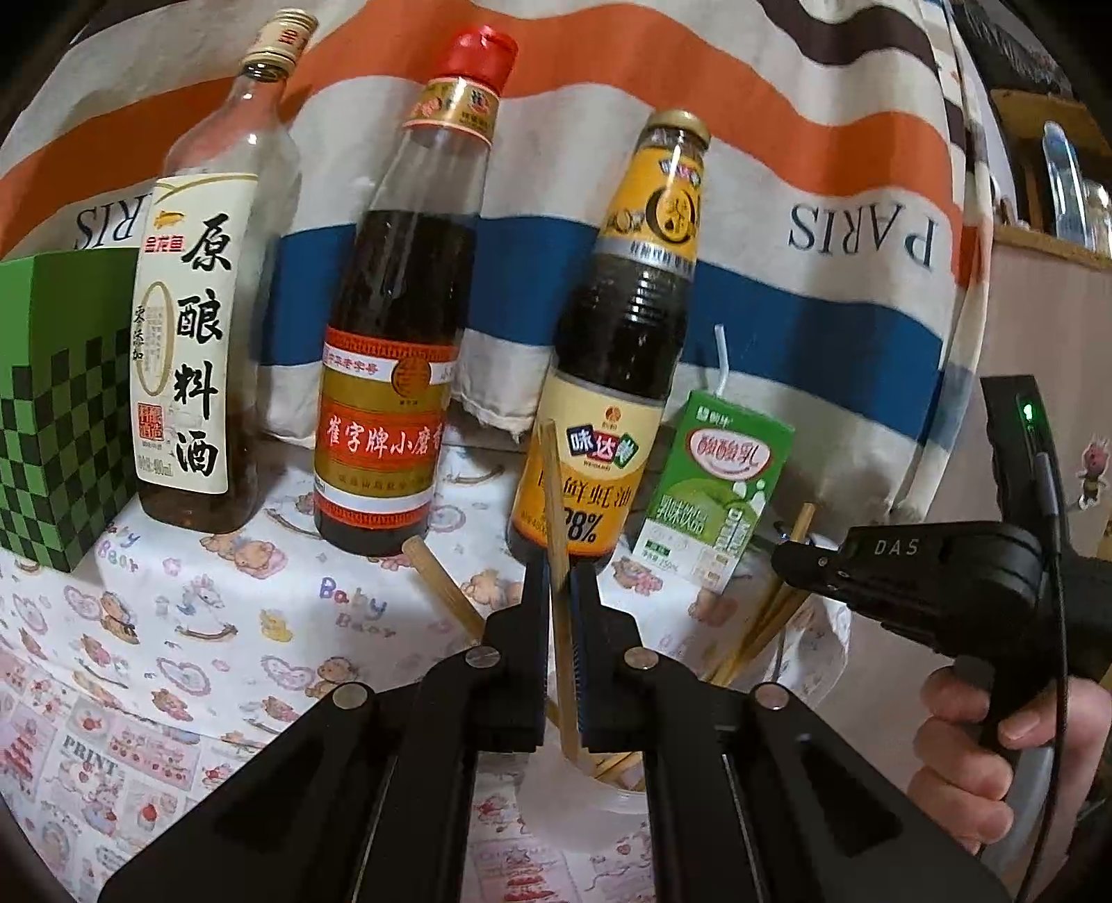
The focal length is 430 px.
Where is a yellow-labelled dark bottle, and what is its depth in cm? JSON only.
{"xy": [623, 321], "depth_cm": 17.6}
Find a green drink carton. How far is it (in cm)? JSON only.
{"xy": [728, 456], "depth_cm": 22.6}
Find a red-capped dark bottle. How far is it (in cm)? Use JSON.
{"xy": [399, 312], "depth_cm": 15.5}
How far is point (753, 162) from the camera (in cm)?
19.2
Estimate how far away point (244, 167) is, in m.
0.10
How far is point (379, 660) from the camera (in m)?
0.18
